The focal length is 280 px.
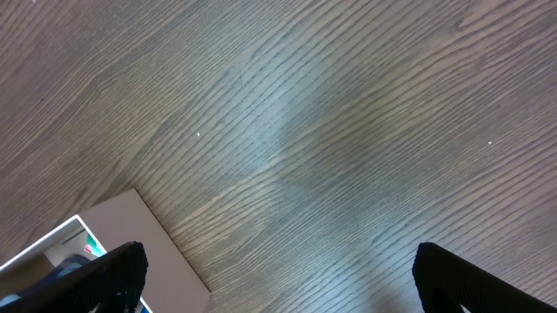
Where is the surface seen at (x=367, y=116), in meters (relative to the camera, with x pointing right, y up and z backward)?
(0.112, 0.047, -0.344)

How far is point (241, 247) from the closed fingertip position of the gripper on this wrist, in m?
0.311

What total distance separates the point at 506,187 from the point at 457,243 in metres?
0.090

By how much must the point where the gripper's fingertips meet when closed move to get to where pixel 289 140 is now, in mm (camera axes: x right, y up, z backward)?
(17, 54, -263)

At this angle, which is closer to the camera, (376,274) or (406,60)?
(406,60)

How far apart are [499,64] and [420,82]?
8.7cm

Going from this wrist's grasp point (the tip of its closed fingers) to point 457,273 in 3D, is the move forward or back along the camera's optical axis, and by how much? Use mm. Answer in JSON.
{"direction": "back", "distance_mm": 22}

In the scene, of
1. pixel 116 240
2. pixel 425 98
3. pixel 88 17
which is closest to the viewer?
pixel 116 240

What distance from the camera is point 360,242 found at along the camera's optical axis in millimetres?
370

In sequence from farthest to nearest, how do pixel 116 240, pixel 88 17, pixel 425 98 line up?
pixel 88 17, pixel 425 98, pixel 116 240

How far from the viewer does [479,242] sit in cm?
35.4

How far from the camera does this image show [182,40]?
351 millimetres

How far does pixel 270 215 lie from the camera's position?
377mm

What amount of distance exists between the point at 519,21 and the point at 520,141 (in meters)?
0.135

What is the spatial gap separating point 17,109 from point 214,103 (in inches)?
11.10

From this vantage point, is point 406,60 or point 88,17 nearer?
point 406,60

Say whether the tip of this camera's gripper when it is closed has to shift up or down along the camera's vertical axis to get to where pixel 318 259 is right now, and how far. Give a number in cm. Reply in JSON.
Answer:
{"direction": "down", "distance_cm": 10.6}

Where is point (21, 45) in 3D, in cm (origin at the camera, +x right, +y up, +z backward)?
(-33.9, 14.6, -37.3)

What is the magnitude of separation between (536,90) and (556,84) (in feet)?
0.067

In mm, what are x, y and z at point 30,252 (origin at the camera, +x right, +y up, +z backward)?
(-289, -115, -329)

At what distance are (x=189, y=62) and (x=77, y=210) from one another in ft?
0.884

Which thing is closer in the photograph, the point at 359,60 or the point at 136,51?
the point at 359,60

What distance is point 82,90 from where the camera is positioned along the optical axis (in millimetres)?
375

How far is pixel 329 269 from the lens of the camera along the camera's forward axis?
1.249ft

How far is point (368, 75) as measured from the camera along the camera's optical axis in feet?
1.102

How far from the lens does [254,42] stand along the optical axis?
0.343 meters

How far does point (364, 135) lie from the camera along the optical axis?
34.8cm
